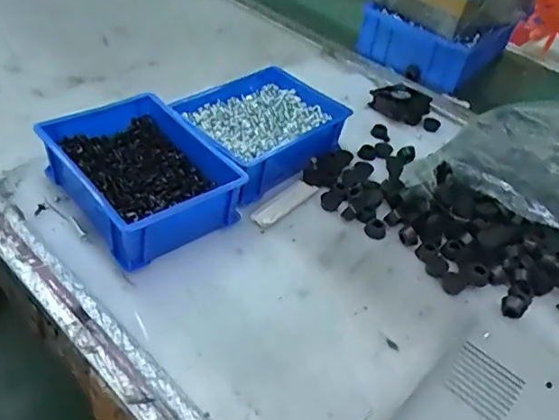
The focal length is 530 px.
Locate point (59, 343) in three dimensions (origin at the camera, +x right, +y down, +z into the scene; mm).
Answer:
(-199, 122, 482)

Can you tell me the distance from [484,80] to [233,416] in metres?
0.870

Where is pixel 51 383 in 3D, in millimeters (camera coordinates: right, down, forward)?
(-563, 429, 1316)

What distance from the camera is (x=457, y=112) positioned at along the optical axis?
2.837 ft

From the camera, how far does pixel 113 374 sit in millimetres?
428

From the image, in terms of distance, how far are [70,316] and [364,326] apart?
26.8cm

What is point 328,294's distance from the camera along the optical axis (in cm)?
53.0

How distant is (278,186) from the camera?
64.8 cm

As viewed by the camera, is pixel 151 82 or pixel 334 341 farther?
pixel 151 82

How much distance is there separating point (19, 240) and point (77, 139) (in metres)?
0.131

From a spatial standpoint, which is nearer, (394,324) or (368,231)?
(394,324)

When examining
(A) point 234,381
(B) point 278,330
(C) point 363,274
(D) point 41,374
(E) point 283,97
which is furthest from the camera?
(D) point 41,374

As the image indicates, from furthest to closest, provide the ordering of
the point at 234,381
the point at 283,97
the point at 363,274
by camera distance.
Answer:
the point at 283,97
the point at 363,274
the point at 234,381

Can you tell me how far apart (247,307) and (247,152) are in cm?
18.9

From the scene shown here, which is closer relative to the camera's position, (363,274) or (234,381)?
(234,381)

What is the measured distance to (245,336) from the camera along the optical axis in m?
0.482

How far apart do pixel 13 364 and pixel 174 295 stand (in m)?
0.980

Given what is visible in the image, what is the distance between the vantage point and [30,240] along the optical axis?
1.692 feet

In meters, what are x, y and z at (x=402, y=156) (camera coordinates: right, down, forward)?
(0.166, -0.072, 0.712)

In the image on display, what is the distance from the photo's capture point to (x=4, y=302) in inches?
46.58

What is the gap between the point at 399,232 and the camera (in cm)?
59.8

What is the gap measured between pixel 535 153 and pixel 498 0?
37.0 centimetres

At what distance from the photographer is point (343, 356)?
483 millimetres
